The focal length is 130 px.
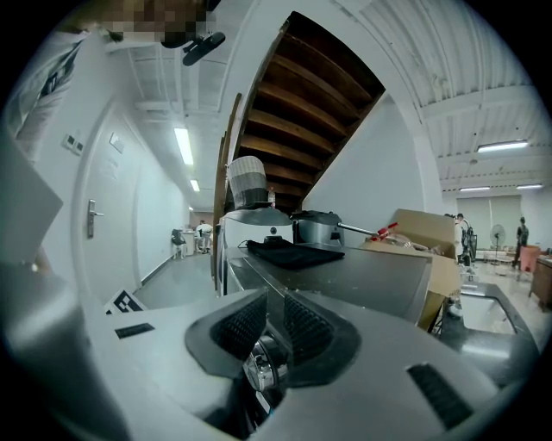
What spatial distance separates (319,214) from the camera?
131.9 centimetres

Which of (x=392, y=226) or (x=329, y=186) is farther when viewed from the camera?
(x=329, y=186)

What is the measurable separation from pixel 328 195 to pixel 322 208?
20.5 cm

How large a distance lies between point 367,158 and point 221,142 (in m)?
2.04

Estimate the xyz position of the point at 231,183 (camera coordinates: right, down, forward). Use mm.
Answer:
(-410, -378, 1131)

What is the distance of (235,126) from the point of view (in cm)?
118.4

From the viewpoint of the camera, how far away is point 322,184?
1.84m

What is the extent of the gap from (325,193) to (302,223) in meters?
0.76

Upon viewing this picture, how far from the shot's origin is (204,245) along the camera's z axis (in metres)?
4.00

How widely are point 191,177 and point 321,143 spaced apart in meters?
3.60

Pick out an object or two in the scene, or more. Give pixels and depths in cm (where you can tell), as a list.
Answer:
- steel pot (318, 226): 125.3 cm
- dark cloth (292, 252)
- wooden stair underside (302, 103): 100.4 cm
- cardboard box (423, 231)

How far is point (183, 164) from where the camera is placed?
2.71m

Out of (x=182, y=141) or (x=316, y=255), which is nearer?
(x=316, y=255)

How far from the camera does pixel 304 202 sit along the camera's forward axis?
218.5cm

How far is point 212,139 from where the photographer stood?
6.602 ft

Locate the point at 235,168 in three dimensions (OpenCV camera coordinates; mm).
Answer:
(-348, -482, 1046)

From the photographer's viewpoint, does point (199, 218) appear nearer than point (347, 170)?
No

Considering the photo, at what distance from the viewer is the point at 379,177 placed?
1172 millimetres
